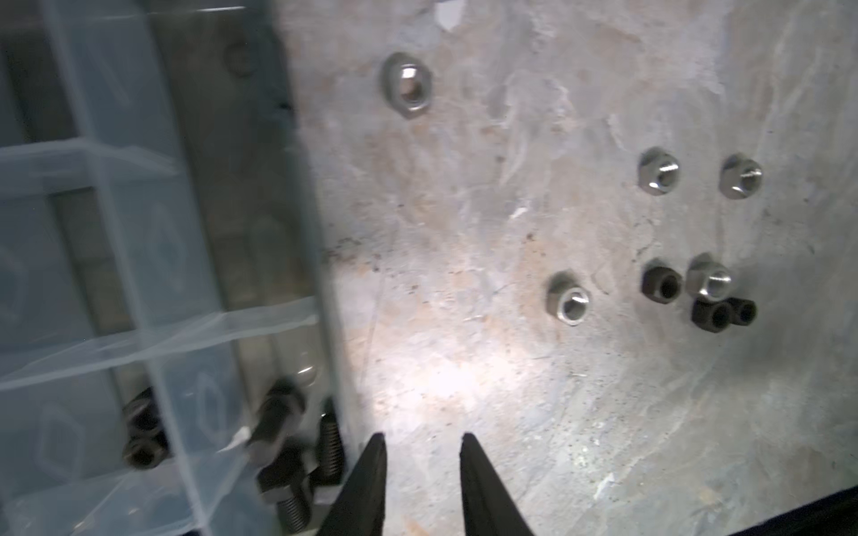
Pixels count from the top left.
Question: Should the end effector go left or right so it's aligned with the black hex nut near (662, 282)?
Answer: Right

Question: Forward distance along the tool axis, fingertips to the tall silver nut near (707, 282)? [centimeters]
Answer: 11.7 cm

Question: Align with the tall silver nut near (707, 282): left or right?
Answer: Right

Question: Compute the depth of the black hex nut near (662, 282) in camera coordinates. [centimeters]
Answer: 20.6 cm

